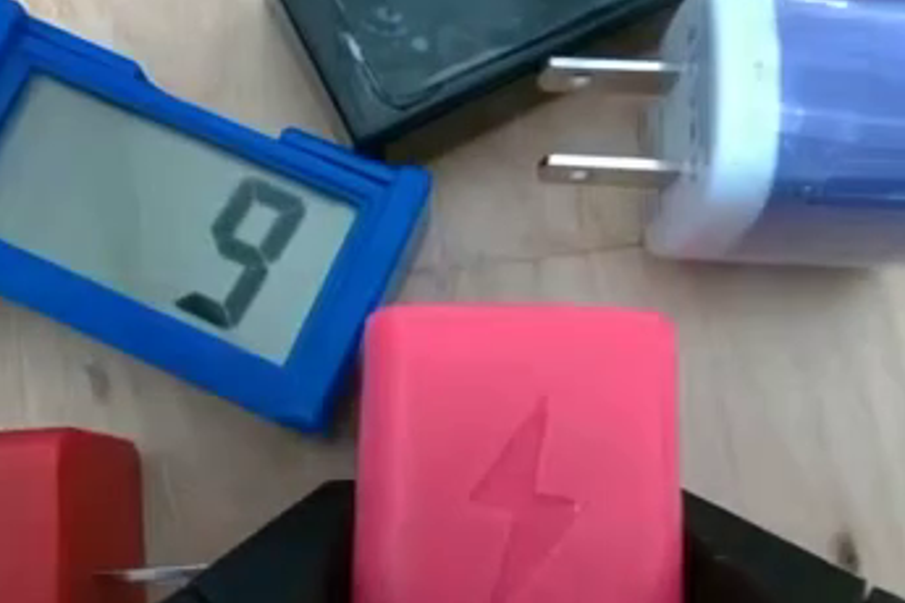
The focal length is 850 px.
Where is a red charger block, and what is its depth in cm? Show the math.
Pixel: (520, 538)
Edges: (357, 507), (679, 512)
Apparent size = √((679 − 357)² + (512 − 507)²) = 322 px
Real size ≈ 3.1 cm
Distance = focal length × real size ÷ apparent size = 850 × 3.1 ÷ 322 = 8.2 cm
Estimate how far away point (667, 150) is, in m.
0.106
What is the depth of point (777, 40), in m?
0.090
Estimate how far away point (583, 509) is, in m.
0.080
